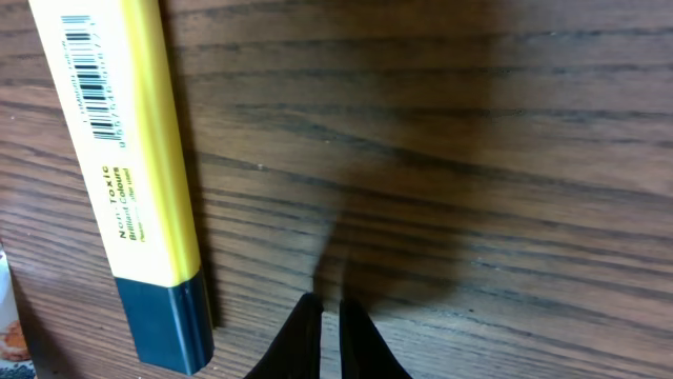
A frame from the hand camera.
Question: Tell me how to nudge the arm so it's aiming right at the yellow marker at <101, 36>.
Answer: left: 5.0 centimeters and up: 7.1 centimeters

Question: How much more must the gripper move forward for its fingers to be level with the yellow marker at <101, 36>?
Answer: 0.7 centimeters

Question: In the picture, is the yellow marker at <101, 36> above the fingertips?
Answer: yes

